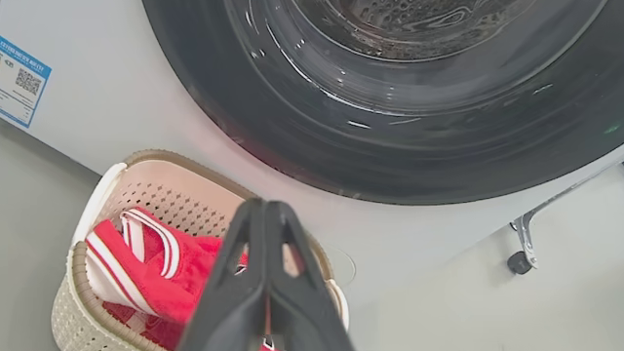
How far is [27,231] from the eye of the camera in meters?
0.48

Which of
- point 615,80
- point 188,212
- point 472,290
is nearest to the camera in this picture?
point 615,80

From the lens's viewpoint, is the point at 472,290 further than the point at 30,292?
Yes

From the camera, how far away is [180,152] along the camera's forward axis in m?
0.52

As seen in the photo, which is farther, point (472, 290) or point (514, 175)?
point (472, 290)

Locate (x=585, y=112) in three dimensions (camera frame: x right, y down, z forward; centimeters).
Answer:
(22.1, -5.2, 41.4)

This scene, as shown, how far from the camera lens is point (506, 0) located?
0.42m

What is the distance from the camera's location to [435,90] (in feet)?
1.53

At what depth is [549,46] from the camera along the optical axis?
0.43 metres

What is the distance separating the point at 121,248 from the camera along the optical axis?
387 millimetres

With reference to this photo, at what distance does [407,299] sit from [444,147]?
0.49 metres

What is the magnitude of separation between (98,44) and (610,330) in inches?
58.90

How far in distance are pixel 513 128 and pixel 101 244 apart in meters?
0.36

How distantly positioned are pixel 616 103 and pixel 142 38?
15.92 inches

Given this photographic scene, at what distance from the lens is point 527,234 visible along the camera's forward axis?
1.21 metres

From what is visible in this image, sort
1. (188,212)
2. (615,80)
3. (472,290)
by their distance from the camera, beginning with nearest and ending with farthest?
(615,80) → (188,212) → (472,290)

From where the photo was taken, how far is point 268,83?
1.399 feet

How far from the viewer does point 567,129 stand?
0.42 metres

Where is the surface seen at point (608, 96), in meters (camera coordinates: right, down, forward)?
(0.234, -0.064, 0.403)

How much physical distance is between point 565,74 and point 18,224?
0.54m

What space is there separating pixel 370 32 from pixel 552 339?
0.97 metres

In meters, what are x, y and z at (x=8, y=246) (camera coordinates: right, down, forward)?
(-0.304, 0.073, 0.460)
